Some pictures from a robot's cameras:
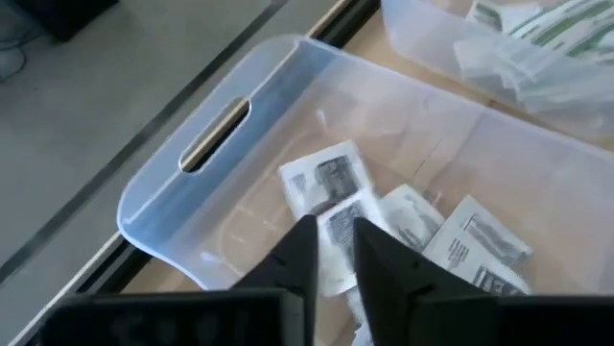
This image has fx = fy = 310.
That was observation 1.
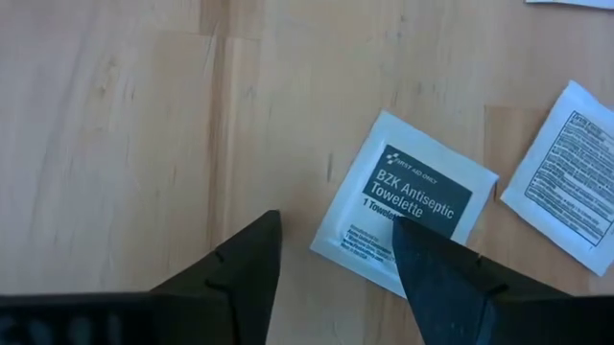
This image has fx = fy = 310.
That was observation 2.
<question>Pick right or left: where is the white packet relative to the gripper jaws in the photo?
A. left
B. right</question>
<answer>B. right</answer>
